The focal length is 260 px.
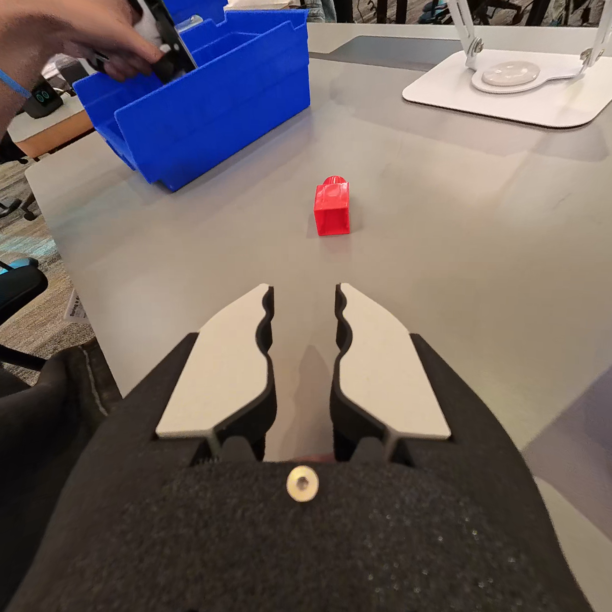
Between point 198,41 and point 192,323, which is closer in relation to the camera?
point 192,323

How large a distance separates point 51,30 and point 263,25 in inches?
10.82

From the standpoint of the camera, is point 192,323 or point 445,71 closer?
point 192,323

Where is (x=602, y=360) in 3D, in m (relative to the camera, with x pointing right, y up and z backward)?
(0.181, -0.033, -0.157)

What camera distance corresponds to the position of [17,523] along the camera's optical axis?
18.0 cm

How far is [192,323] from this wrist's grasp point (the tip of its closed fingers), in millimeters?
139

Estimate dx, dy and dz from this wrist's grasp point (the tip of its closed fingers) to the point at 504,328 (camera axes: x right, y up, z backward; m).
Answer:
(0.139, -0.025, -0.035)

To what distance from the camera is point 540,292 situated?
0.187m

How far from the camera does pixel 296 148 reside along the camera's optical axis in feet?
1.177

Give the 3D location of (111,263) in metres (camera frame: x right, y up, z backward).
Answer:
(-0.230, 0.051, -0.303)

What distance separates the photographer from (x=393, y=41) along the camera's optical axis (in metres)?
0.492

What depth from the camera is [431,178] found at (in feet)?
0.895

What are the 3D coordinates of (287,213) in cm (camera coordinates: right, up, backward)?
(-2.1, 10.4, -28.9)

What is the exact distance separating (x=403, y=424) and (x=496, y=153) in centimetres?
33.6

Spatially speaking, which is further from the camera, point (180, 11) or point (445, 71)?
point (180, 11)

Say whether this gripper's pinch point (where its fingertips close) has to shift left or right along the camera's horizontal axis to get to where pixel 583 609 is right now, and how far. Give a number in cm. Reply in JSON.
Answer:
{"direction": "right", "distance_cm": 4.3}

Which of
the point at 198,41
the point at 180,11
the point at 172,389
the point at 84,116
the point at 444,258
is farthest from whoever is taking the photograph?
the point at 180,11

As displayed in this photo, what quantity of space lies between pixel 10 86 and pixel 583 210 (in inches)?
23.76

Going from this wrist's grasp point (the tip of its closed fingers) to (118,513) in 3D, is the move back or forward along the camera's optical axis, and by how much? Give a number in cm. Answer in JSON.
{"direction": "back", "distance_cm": 9.5}

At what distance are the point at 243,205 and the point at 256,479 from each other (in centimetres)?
31.3

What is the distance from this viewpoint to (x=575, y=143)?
10.16 inches

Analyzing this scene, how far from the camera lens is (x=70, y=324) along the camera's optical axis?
4.227 ft

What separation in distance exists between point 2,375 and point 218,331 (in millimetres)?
357

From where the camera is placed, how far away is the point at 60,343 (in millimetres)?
1239

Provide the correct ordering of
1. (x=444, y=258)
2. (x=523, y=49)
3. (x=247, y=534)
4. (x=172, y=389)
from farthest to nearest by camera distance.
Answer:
(x=523, y=49)
(x=444, y=258)
(x=172, y=389)
(x=247, y=534)

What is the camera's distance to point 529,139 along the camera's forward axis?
27.5cm

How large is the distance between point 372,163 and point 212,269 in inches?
8.79
